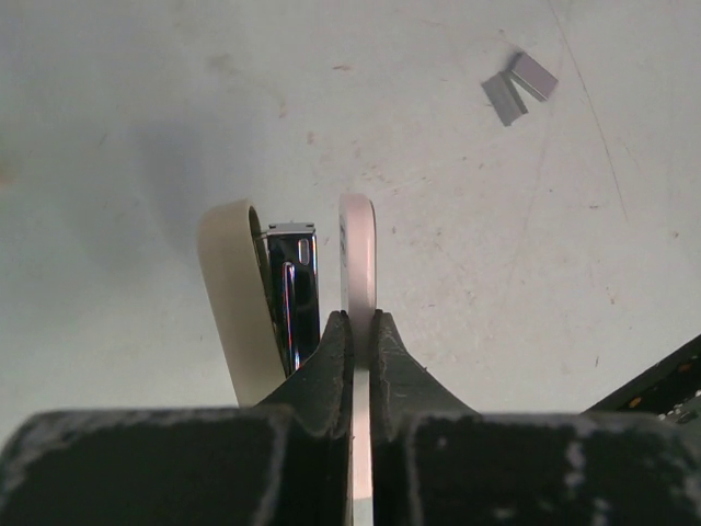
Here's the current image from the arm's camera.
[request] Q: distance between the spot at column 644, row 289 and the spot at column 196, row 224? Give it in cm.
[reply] About 26.5 centimetres, straight-line.
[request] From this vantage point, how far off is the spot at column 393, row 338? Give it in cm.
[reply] That's 11.6 centimetres.
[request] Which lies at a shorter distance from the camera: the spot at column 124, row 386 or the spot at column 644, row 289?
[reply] It looks like the spot at column 124, row 386 is nearer.
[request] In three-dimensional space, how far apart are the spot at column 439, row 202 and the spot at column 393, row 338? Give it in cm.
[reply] It comes to 14.8 centimetres.
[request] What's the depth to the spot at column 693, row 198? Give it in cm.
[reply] The spot at column 693, row 198 sits about 28.3 centimetres away.
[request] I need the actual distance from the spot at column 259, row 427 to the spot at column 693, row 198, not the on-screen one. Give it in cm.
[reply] I get 33.8 centimetres.
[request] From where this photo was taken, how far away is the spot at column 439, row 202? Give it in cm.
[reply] 25.0 centimetres.
